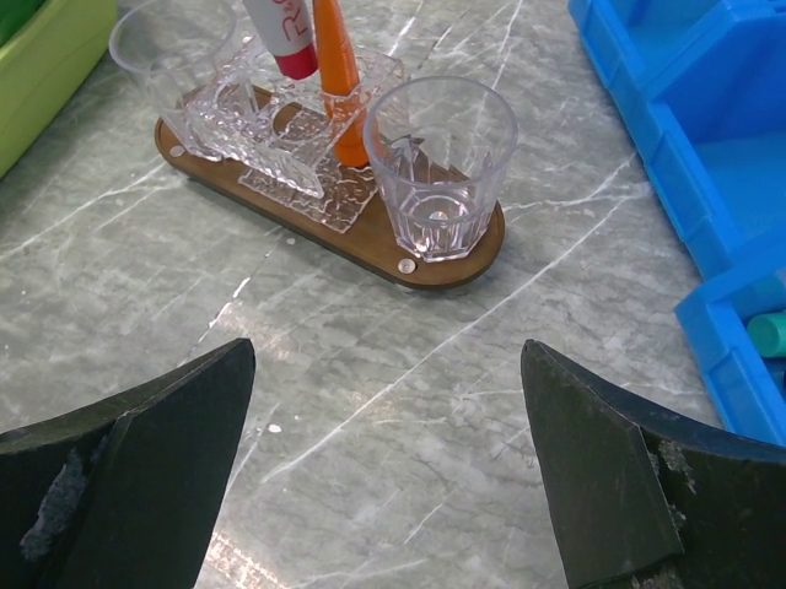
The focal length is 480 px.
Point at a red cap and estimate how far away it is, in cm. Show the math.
Position in the image: (301, 64)
Endpoints: (280, 70), (316, 58)
Apparent span = √((316 - 280)² + (70 - 58)²) = 38 px
Physical span ≈ 2.4 cm
Depth = focal length × physical span / apparent span = 480 × 2.4 / 38 = 30.3 cm
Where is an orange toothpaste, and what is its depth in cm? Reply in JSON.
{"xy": [339, 74], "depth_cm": 28.4}
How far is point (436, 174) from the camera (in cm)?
34.3
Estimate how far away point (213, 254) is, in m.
0.37
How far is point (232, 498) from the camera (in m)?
0.29
